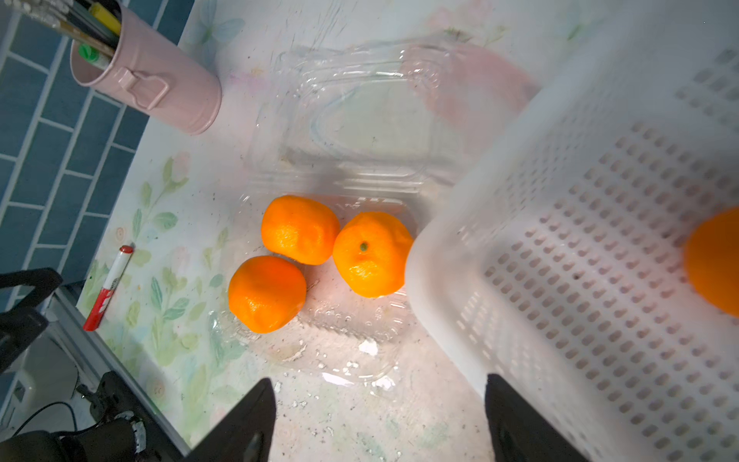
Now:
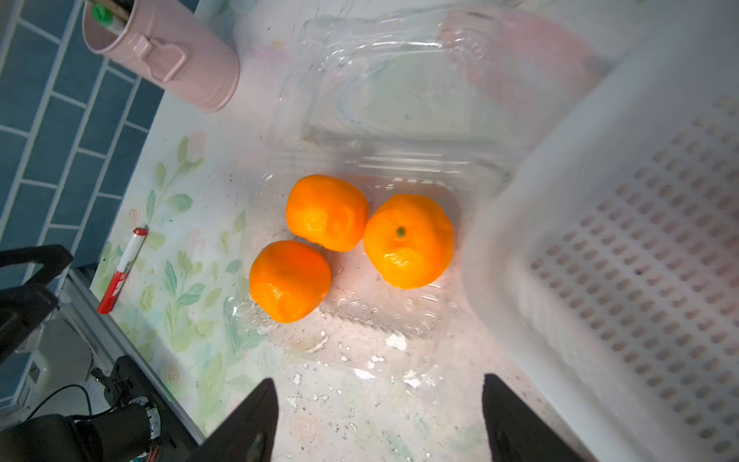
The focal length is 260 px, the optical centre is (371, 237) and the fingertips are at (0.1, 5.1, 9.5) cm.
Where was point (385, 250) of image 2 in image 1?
[350, 263]
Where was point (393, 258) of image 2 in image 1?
[357, 270]
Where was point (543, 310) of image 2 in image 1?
[490, 313]
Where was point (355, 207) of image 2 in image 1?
[324, 224]
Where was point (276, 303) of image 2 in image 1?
[253, 315]
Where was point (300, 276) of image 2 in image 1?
[275, 289]
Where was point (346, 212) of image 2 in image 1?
[316, 229]
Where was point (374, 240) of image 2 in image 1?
[341, 254]
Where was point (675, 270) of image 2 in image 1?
[605, 274]
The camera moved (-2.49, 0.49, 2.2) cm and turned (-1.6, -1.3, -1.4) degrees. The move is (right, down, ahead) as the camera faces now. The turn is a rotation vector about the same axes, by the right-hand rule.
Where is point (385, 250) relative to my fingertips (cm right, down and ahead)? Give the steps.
In image 1: (350, 263)
Lens distortion: small
With the camera's turn undone = (350, 263) rotated by (1.6, 1.3, 1.4) degrees = (355, 255)
Disparity in x = 355 − 385 = -30 px
Pixels from centre = 355 − 371 = -16 px
Depth = (focal length × move right − pixels from centre × move ahead) / disparity = (260 × (-2.49) − (-16) × 2.2) / (-30) = (-647.4 − (-35.2)) / (-30) = -612.2 / (-30) = 20.4 cm
Right of the camera = (x − centre x) × depth / focal length = (385 − 371) × 20.4 / 260 = 1.1 cm
Down from the camera = (y − centre y) × depth / focal length = (250 − 237) × 20.4 / 260 = 1.0 cm
Offset = (right, down, depth) − fingertips = (1.1, 1.0, 20.4) − (0.1, 5.1, 9.5) = (1.0, -4.1, 10.9) cm
Would the fingertips close on that exact spot? no
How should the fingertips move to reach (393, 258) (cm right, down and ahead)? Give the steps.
In image 1: (357, 270)
Lens distortion: small
With the camera's turn undone = (357, 270) rotated by (1.6, 1.3, 1.4) degrees = (362, 262)
Disparity in x = 362 − 393 = -31 px
Pixels from centre = 362 − 371 = -9 px
Depth = (focal length × move right − pixels from centre × move ahead) / disparity = (260 × (-2.49) − (-9) × 2.2) / (-31) = (-647.4 − (-19.8)) / (-31) = -627.6 / (-31) = 20.2 cm
Right of the camera = (x − centre x) × depth / focal length = (393 − 371) × 20.2 / 260 = 1.7 cm
Down from the camera = (y − centre y) × depth / focal length = (258 − 237) × 20.2 / 260 = 1.6 cm
Offset = (right, down, depth) − fingertips = (1.7, 1.6, 20.2) − (0.1, 5.1, 9.5) = (1.6, -3.5, 10.7) cm
Would the fingertips close on that exact spot? no
